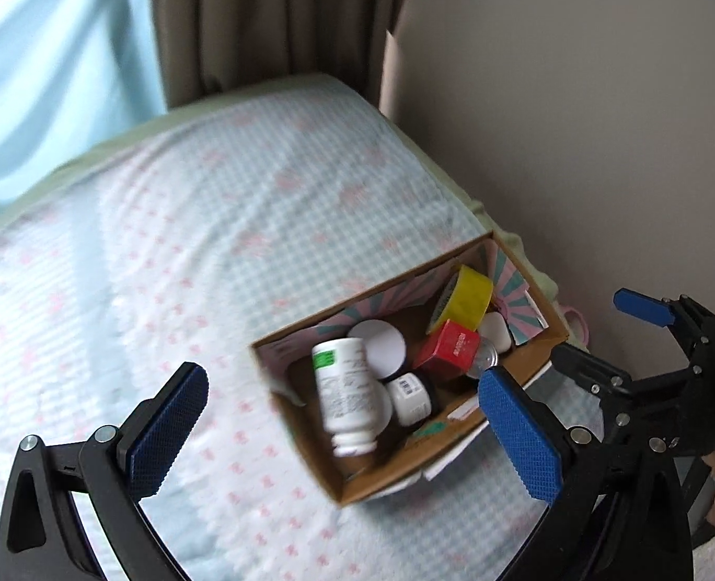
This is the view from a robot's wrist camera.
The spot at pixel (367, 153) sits 53.3 cm from the camera.
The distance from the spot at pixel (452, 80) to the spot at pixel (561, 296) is 54.2 cm.
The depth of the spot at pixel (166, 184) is 45.6 cm.
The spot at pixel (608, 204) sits 43.2 cm from the camera.
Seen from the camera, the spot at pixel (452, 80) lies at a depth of 58.6 cm.
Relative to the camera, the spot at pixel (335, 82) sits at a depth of 62.8 cm.
